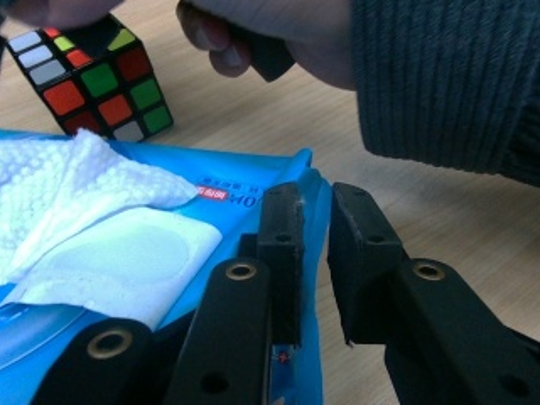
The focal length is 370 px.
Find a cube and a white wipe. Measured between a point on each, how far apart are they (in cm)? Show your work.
Cube: at (91, 80), depth ≈ 17.9 cm
White wipe: at (24, 194), depth ≈ 14.4 cm
Difference in the image plane ≈ 5.8 cm
Depth difference = 17.9 − 14.4 = 3.5 cm
Straight-line distance = √(difference in the image plane² + depth difference²) = √(5.8² + 3.5²) = 6.8 cm
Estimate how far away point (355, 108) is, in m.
0.225
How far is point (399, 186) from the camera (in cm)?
19.0
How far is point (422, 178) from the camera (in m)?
0.192
